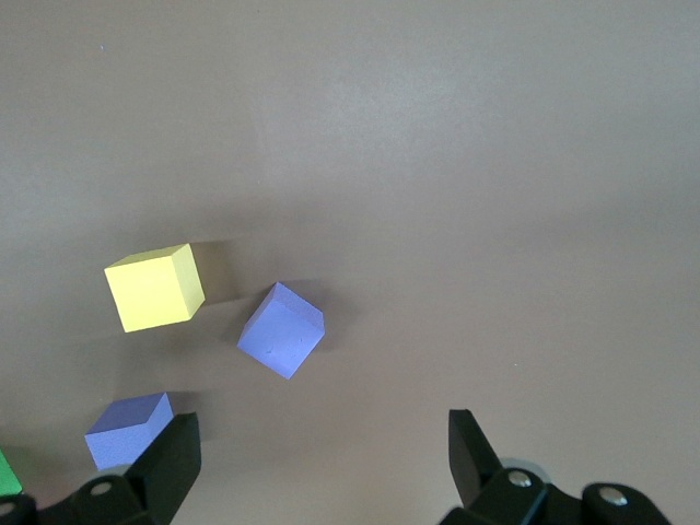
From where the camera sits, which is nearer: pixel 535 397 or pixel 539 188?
pixel 539 188

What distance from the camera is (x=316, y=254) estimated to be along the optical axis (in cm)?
44.5

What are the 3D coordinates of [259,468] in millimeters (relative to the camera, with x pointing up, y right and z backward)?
(-242, -110, -499)

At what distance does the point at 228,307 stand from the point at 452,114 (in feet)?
1.004

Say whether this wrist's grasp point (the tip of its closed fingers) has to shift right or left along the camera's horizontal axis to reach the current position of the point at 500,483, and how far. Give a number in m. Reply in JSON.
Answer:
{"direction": "right", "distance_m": 0.047}

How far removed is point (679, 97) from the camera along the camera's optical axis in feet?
1.448

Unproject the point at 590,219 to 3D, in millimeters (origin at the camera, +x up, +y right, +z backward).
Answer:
(50, 262, -464)

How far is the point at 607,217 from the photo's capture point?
46.5cm

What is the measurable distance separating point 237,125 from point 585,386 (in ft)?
1.640

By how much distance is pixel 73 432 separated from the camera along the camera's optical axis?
1.530ft

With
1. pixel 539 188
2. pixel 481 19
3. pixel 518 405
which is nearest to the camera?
pixel 481 19

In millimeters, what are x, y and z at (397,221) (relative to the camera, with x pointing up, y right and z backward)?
(45, 47, -445)

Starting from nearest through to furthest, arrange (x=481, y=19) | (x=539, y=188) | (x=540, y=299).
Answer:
(x=481, y=19)
(x=539, y=188)
(x=540, y=299)

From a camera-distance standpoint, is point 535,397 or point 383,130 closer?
point 383,130

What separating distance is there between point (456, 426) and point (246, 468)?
434 millimetres

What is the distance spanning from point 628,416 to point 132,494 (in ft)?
1.983

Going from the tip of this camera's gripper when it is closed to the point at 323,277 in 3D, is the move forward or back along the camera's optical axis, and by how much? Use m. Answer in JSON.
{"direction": "forward", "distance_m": 0.288}

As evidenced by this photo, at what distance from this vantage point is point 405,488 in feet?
1.720

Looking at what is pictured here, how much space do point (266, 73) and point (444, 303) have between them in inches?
11.77

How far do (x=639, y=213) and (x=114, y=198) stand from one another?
557 millimetres

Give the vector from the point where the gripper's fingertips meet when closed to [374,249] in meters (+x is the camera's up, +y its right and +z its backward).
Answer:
(0.075, 0.034, -0.286)

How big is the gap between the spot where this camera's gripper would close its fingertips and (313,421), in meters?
0.351

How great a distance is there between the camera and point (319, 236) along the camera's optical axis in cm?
44.1

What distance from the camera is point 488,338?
1.596ft

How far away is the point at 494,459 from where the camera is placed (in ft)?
0.378

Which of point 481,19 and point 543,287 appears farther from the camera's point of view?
point 543,287

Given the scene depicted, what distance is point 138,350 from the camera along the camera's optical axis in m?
0.452
